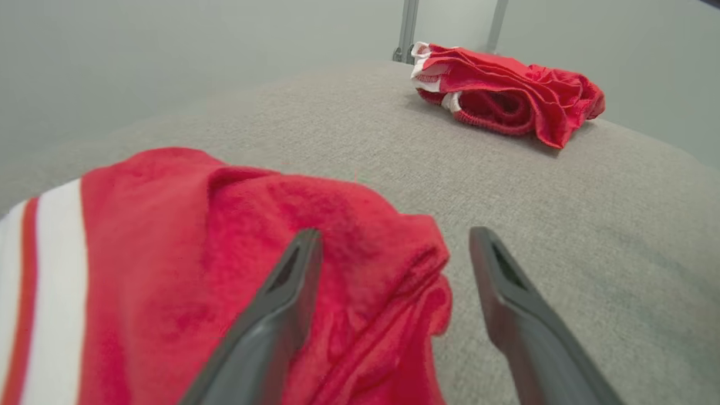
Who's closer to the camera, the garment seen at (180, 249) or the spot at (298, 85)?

The garment seen at (180, 249).

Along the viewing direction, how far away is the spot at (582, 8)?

91.2 cm.

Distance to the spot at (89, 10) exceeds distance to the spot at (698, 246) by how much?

30.6 cm.

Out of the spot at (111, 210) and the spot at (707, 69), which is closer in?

The spot at (111, 210).

